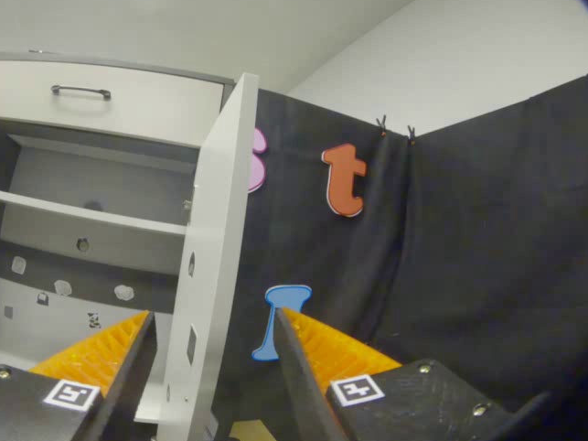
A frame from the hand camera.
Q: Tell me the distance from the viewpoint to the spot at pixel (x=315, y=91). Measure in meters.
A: 2.353
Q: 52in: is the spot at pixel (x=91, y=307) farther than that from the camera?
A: no
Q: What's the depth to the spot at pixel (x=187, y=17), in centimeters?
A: 160.6
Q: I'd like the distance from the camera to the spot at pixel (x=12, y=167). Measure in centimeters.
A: 46.2
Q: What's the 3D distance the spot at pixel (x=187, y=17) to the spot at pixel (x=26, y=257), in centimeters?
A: 217.0
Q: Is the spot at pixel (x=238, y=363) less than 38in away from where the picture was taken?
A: yes
